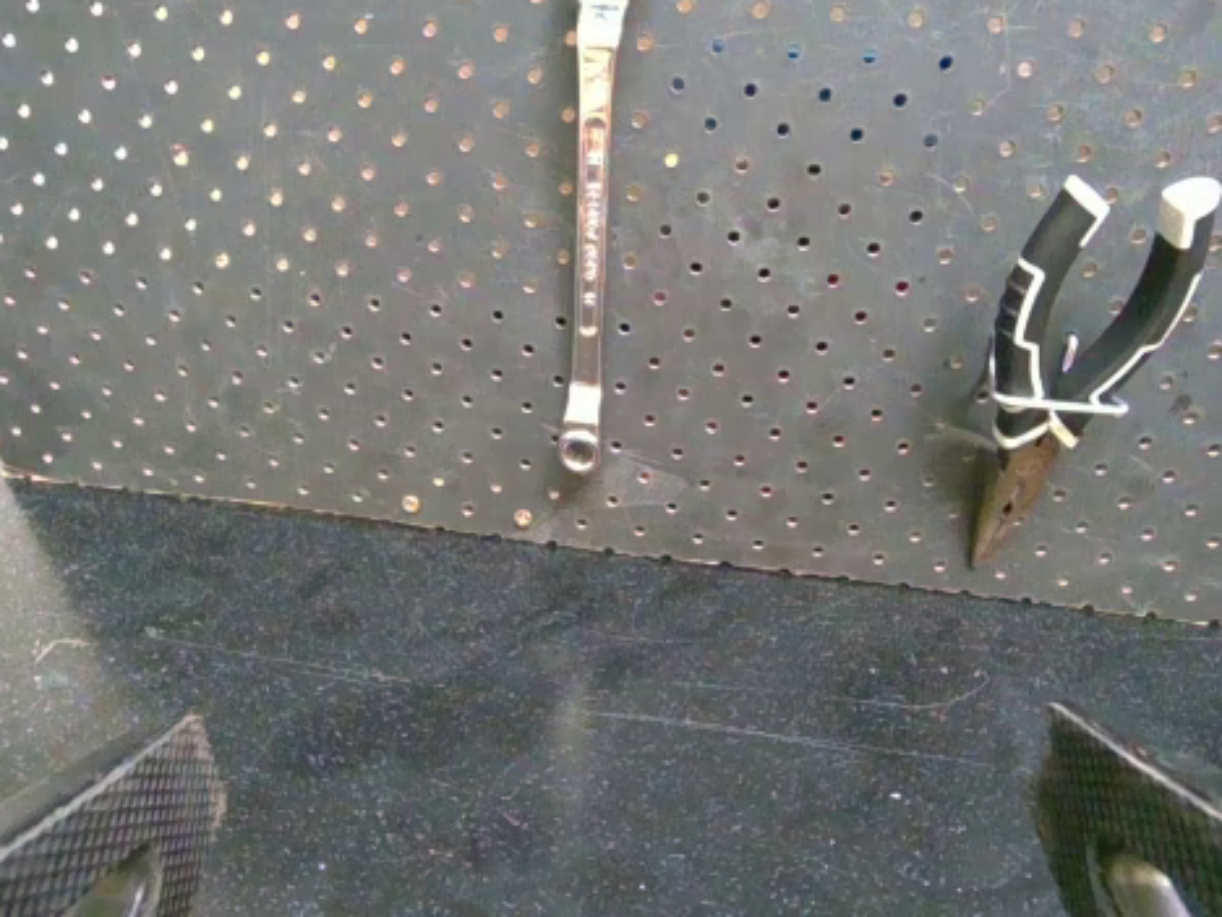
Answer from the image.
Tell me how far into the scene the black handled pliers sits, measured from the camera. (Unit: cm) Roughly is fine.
29 cm

